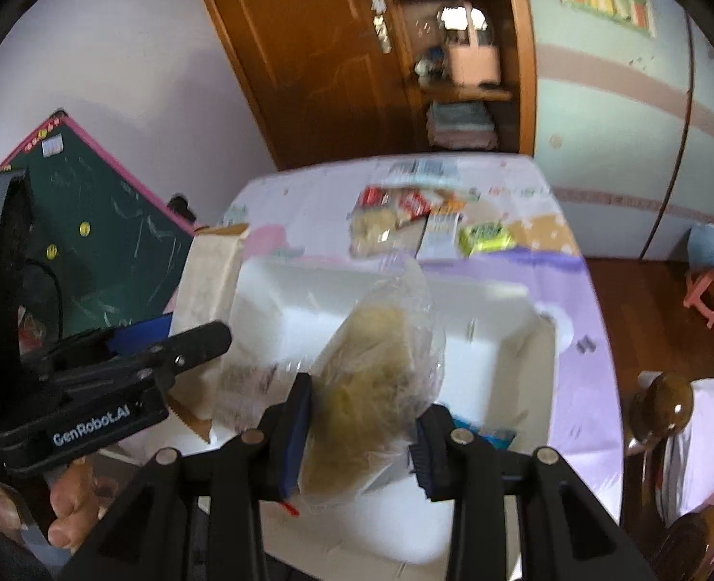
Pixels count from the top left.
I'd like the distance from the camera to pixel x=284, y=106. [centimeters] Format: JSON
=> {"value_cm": 136.6}
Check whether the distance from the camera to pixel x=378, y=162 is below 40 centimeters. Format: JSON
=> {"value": false}
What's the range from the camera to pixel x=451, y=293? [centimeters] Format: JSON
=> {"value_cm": 24.8}
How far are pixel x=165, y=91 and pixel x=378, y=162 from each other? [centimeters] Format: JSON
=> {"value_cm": 102.0}
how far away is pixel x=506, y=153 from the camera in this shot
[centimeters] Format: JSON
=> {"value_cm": 91.0}
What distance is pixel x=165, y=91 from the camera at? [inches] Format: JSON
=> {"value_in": 31.5}
